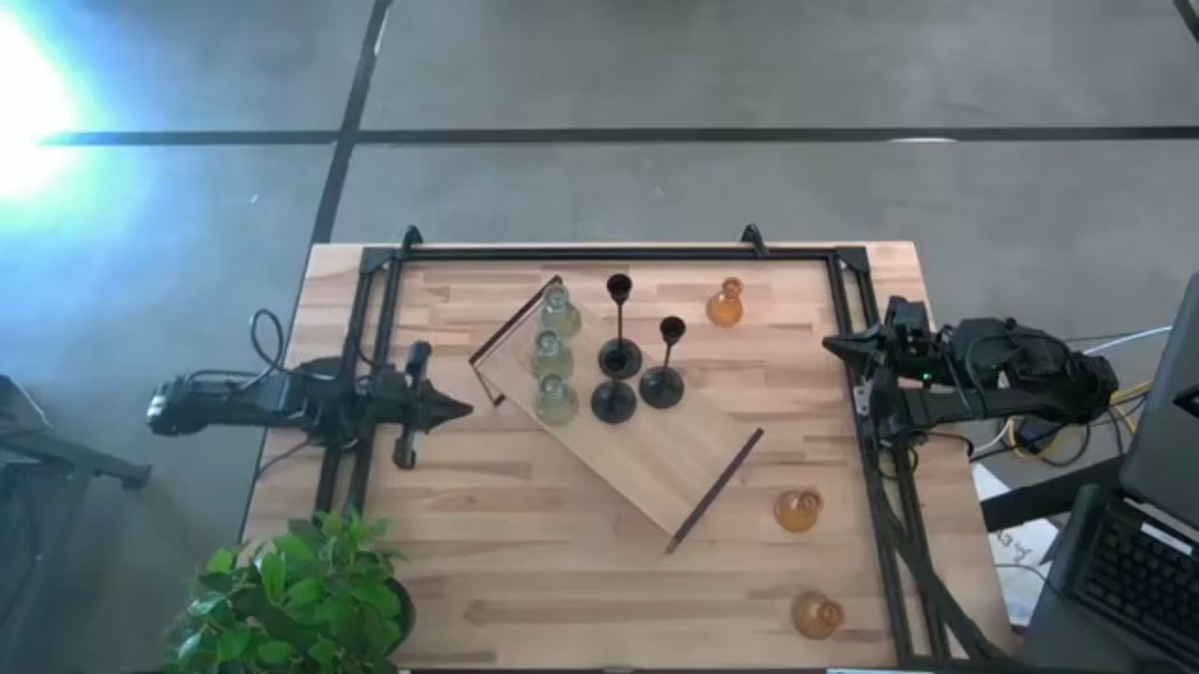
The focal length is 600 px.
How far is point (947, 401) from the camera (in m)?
0.917
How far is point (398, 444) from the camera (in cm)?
82.5
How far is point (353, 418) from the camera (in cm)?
85.7
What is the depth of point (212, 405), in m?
0.860
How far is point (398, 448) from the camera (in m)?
0.822
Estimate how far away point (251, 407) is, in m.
0.860
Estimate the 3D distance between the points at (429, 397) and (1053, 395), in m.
0.931
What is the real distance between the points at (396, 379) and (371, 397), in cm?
6.8
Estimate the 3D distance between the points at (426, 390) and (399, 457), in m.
0.103
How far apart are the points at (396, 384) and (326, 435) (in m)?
0.195
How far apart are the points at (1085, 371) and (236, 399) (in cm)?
116.6
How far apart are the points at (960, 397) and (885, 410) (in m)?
0.249
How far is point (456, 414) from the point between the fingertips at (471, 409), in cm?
2.3
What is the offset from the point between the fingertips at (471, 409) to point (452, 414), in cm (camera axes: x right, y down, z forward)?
-2.6, 0.7, -0.9
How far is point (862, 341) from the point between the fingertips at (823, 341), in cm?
5.1
